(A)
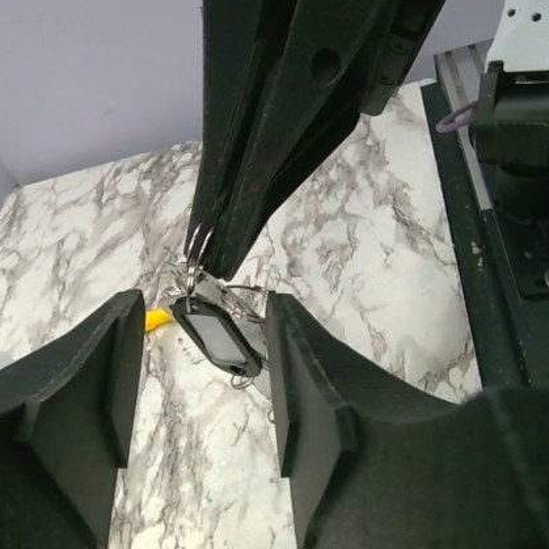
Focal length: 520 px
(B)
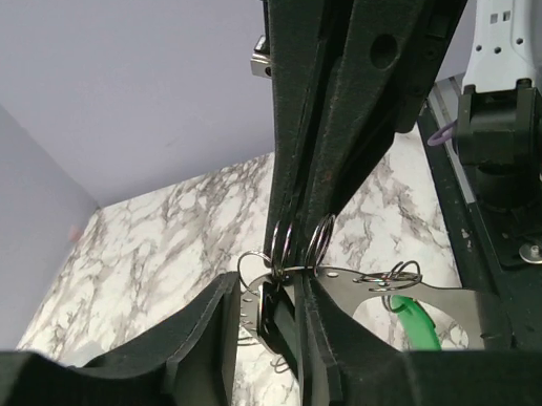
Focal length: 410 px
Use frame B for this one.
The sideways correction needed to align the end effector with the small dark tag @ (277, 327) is 0.4 cm to the right.
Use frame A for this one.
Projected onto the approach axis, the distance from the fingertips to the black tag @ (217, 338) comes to 0.7 cm.
